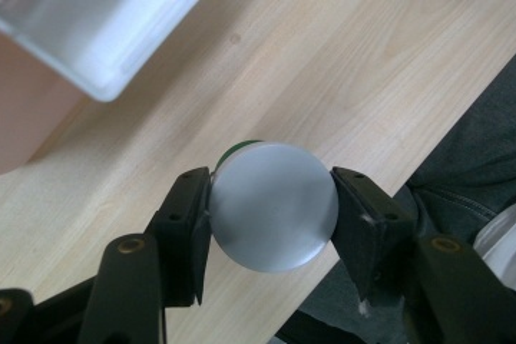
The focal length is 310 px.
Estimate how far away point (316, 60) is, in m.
0.195
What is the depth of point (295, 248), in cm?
8.8
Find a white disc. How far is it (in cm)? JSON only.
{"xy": [273, 197], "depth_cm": 8.8}
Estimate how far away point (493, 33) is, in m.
0.214
